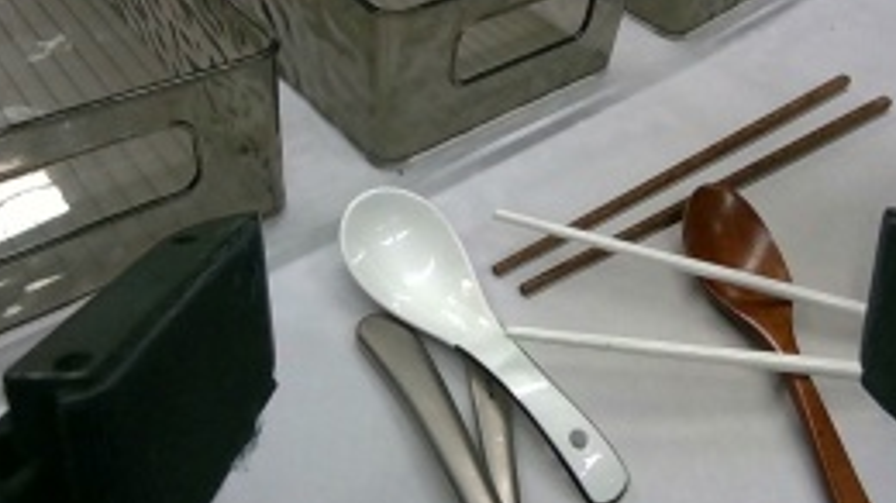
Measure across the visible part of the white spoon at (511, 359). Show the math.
Real size ≈ 13.2 cm
Edge pixels: (353, 201), (626, 474)
Size in pixels = √((626 − 353)² + (474 − 201)²) = 386 px
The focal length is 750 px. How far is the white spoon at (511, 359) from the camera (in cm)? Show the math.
Distance = focal length × real size ÷ size in pixels = 750 × 13.2 ÷ 386 = 25.6 cm
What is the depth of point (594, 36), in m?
0.369
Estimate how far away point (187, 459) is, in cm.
7.5
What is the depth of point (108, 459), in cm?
6.2
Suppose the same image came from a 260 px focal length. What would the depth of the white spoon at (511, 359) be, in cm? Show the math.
Distance = focal length × real size ÷ size in pixels = 260 × 13.2 ÷ 386 = 8.9 cm
